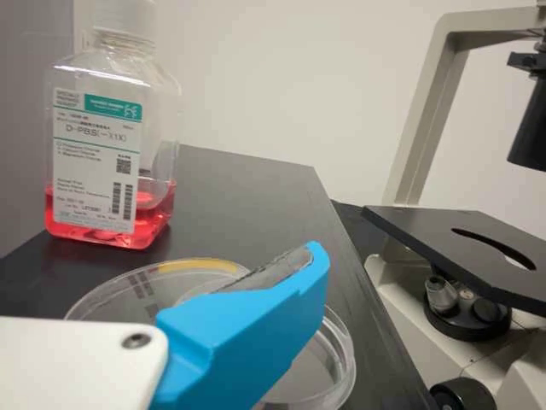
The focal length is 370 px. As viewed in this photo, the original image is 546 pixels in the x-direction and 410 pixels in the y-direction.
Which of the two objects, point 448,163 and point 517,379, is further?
point 448,163

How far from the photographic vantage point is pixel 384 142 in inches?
42.48

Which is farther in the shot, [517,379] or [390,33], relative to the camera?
[390,33]

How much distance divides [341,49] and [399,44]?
0.155m

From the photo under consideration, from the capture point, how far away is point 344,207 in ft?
3.511

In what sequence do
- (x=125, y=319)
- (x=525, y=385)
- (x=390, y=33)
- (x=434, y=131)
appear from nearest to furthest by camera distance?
(x=125, y=319) < (x=525, y=385) < (x=434, y=131) < (x=390, y=33)

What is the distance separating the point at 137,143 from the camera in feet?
0.808

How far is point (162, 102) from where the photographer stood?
0.840ft

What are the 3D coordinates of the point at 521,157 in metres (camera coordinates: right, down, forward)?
(0.212, -0.040, 0.321)

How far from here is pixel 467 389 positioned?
295mm

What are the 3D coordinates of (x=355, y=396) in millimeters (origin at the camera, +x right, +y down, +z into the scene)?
(38, 90, 175)

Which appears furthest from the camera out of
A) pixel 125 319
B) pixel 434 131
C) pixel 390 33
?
pixel 390 33

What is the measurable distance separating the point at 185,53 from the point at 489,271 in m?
0.931

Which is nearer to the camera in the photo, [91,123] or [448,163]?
[91,123]

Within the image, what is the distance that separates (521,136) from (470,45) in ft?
0.439

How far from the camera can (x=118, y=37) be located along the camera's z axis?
0.790 ft

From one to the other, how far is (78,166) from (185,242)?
9.5cm

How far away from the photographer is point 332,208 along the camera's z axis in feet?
1.495

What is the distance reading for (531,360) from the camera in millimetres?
289

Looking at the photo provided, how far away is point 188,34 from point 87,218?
0.861 meters

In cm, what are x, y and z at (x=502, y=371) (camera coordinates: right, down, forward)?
(19.0, 13.9, 31.0)

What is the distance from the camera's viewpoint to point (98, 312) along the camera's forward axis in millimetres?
197

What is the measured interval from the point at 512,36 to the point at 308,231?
26.1 cm
